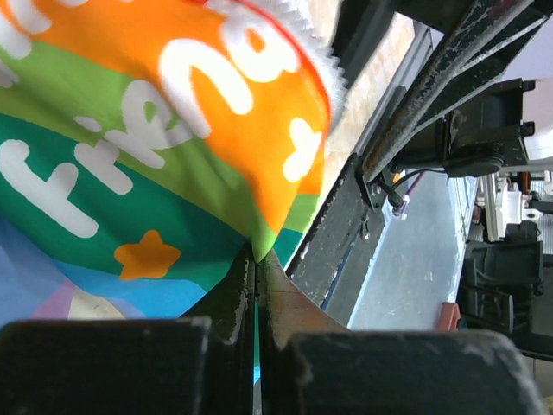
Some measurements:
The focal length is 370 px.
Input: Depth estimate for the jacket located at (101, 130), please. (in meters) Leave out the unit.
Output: 0.098
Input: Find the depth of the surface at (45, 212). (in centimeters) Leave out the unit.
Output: 11.6
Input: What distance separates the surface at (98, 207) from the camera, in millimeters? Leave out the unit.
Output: 120
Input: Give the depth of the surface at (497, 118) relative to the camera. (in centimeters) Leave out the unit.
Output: 37.3
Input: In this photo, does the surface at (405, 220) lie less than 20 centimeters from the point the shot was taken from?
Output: No.
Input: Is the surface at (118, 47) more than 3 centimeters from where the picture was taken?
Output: Yes.
